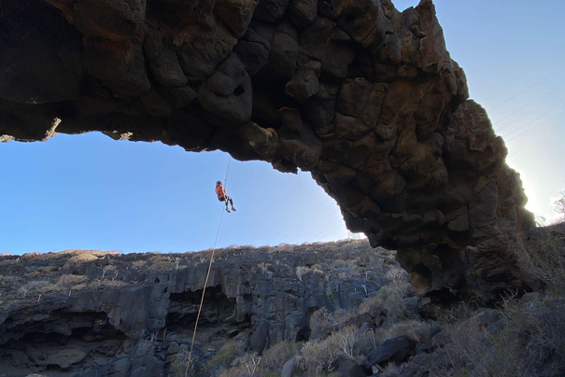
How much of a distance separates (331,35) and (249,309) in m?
18.3

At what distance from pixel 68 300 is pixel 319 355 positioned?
52.8 ft

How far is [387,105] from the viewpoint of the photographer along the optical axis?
26.4 feet

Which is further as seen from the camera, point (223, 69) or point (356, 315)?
point (356, 315)

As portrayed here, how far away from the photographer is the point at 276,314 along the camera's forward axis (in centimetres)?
2116

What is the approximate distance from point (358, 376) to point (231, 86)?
7622mm

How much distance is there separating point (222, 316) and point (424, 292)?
48.9ft

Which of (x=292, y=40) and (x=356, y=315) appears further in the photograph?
(x=356, y=315)

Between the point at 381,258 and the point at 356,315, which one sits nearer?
the point at 356,315

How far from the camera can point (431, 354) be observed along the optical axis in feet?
26.0

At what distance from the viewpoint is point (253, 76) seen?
6.83 meters

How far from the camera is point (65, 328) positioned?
20591mm

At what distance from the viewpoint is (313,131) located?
7875mm

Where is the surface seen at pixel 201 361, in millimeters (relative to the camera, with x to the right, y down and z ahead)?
(-4370, 9346, 19821)

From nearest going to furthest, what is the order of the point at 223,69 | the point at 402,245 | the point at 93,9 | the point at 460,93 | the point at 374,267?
the point at 93,9 < the point at 223,69 < the point at 460,93 < the point at 402,245 < the point at 374,267

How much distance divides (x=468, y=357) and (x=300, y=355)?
9120 mm

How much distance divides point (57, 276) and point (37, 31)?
25.6 m

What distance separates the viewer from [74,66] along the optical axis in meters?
4.99

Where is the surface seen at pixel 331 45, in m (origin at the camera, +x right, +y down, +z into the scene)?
(0.96, -2.83, 7.21)

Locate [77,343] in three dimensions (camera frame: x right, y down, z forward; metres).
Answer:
(-11.60, 8.83, 20.90)

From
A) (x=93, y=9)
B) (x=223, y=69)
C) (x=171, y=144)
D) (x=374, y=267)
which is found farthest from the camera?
(x=374, y=267)

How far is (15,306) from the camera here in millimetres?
19838

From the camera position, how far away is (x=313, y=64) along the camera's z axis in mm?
7025
